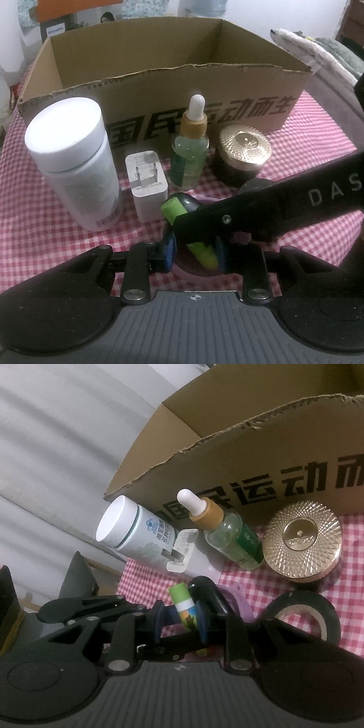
If you measured straight from the white plug at (148,182) to the white bottle at (75,165) with a ruler, what would you get?
About 6.4 cm
Tell me the distance between the camera and the white plug at (148,182).
About 16.2 cm
The spot at pixel (24,182): how much farther than the cardboard box at (167,92)?
About 3.9 cm
